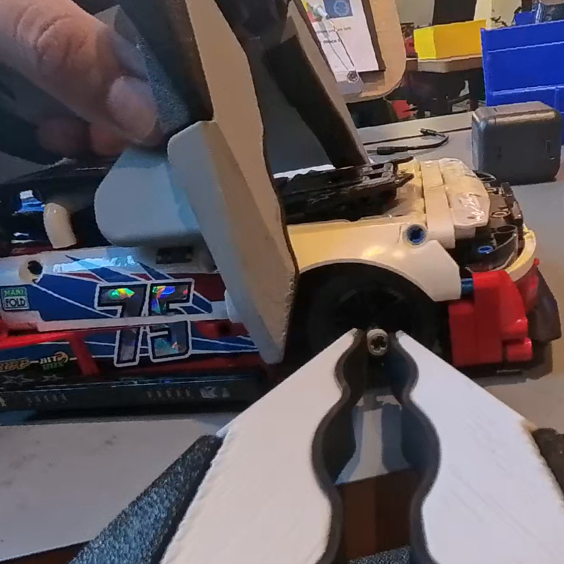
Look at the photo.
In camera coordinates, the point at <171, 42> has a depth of 14.3 centimetres.
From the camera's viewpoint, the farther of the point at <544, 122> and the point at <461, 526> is the point at <544, 122>.
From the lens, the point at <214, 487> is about 8.2 centimetres away.
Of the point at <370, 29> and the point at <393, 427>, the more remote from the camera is the point at <370, 29>.
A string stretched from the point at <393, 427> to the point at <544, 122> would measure 30.4 centimetres.
